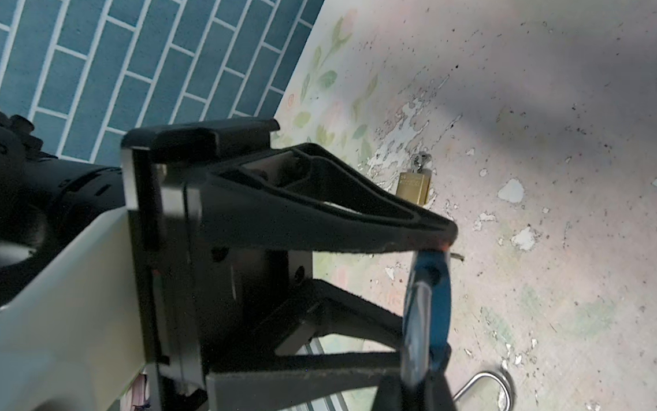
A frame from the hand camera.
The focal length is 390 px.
Is it the point at (111,329) or the point at (330,304) that's closer to the camera? Answer in JSON. -> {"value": "point at (111,329)"}
need distance the point at (638,160) to the point at (589,235)
[cm] Answer in JSON. -> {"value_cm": 5.2}
How far is the point at (589,235) from where the picture was taken in cm? Answer in JSON. -> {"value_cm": 22.0}
Estimate how far the point at (330,304) lies from the point at (111,329) in the physical scene. [cm] Answer in JSON. -> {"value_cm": 7.7}
I need to know which of the point at (586,40) and the point at (638,160) is farther from the camera. Answer in JSON. -> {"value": "point at (586,40)"}
Compare the point at (546,209) with the point at (163,97): which one is closer to the camera? Answer in JSON. -> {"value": "point at (546,209)"}
Report the point-to-point distance between the point at (163,97) and the point at (546,209). [cm] Answer in JSON. -> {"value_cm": 62.9}
